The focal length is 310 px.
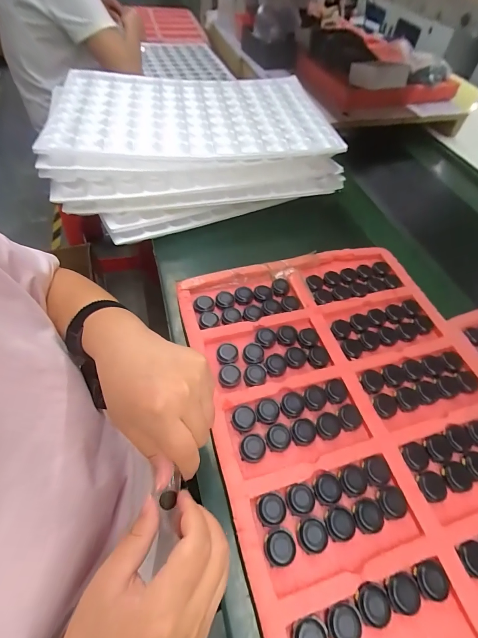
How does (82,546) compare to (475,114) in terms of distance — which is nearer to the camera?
(82,546)

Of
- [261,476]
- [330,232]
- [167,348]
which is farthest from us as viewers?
[330,232]

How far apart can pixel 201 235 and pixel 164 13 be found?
138.0 cm

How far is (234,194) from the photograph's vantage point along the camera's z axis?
56.5 centimetres

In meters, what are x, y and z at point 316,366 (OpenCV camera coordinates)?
(0.104, 0.064, 0.421)

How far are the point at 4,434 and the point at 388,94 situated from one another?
1053 mm

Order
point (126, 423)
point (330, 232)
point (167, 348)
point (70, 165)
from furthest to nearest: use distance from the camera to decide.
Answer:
point (330, 232) → point (70, 165) → point (167, 348) → point (126, 423)

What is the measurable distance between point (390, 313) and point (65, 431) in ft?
1.475

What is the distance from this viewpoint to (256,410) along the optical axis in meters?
0.379

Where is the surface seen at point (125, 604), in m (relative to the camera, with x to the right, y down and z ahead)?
(-0.067, 0.168, 0.185)

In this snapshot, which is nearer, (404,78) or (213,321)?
(213,321)

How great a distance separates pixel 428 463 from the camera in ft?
1.177

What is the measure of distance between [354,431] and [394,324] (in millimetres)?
186

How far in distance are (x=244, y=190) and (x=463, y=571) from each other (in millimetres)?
580

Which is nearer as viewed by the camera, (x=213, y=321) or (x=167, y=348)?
(x=167, y=348)

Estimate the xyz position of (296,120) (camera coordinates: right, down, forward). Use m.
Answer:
(0.117, -0.405, 0.638)

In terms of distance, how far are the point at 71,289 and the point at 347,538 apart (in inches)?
15.61

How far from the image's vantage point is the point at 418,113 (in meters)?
0.867

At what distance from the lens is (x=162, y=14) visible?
4.337 ft

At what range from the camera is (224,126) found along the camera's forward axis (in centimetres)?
60.2

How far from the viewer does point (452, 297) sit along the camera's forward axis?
635mm

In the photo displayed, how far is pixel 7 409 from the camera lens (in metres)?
0.218

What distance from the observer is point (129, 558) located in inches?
8.16
